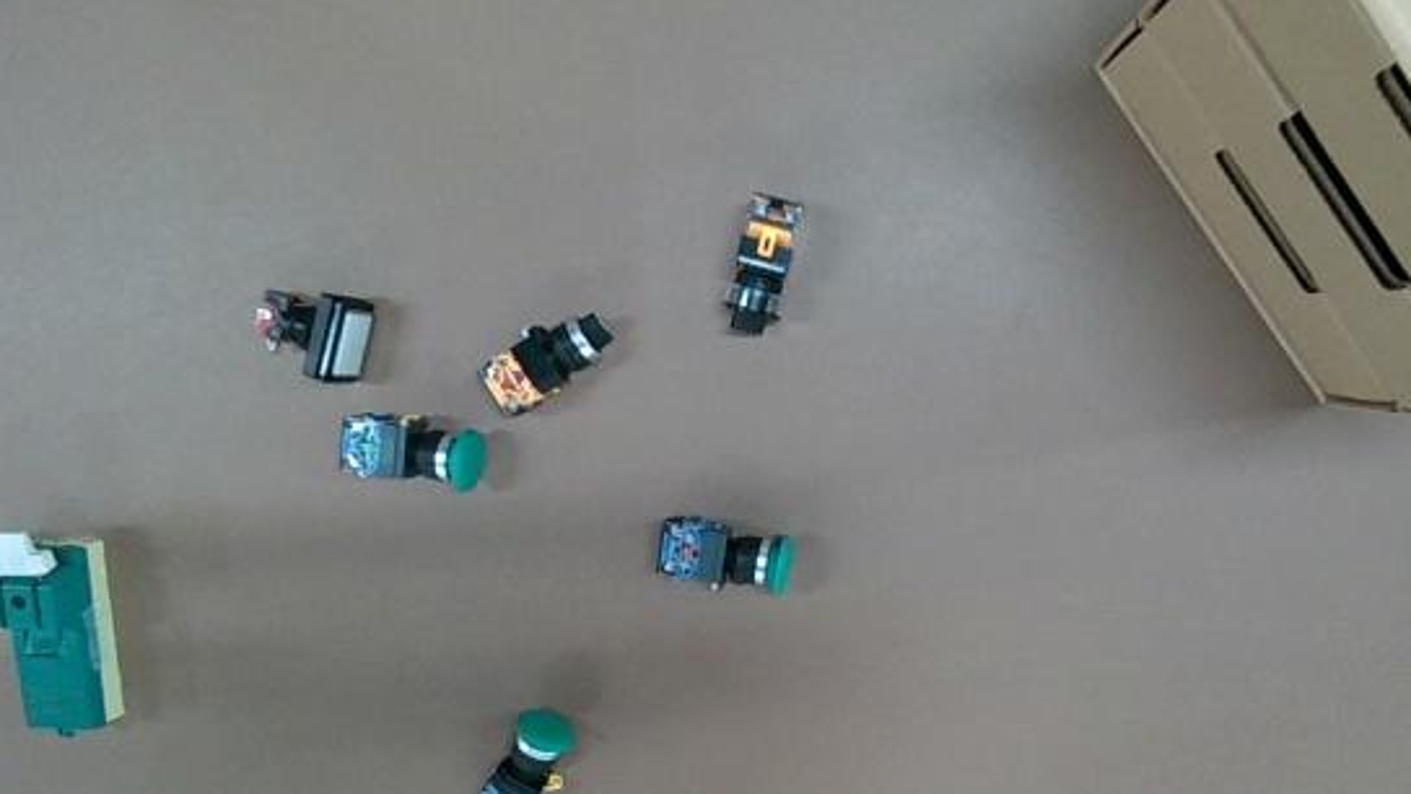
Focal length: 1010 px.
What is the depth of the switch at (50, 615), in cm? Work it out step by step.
Real size ≈ 12.9 cm
Endpoints: (39, 538), (69, 736)
Size in the image = √((69 - 39)² + (736 - 538)²) = 200 px
Depth = focal length · real size / size in the image = 1010 · 12.9 / 200 = 65.1 cm
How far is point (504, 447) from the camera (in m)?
0.623
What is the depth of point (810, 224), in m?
0.591
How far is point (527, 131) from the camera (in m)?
0.584
